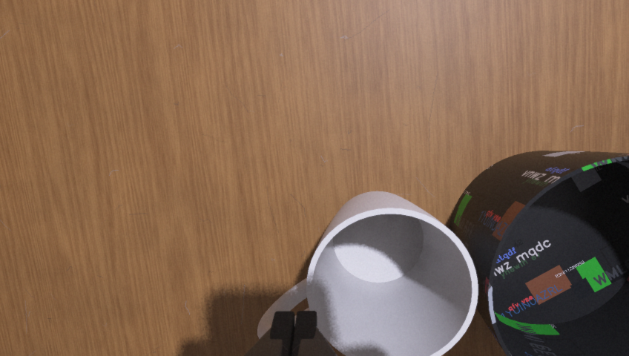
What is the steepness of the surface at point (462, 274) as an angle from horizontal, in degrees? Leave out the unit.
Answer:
87
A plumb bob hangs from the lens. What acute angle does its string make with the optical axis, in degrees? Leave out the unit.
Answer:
9
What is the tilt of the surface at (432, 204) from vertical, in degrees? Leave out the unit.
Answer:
90
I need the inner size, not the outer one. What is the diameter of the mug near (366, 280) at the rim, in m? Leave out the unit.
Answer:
0.067
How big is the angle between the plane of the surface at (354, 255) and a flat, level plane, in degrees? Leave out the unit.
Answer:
0
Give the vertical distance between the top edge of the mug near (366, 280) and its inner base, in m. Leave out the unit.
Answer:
0.074
